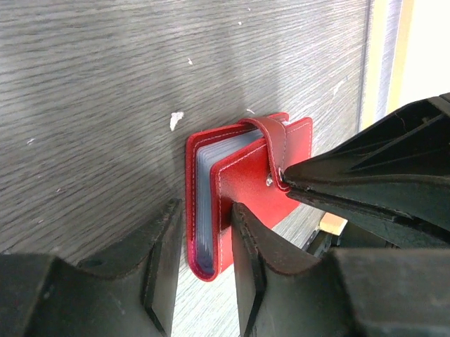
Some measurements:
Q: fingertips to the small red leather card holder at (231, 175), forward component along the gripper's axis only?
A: 8 mm
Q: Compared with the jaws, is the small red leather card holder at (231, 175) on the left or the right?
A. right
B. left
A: A
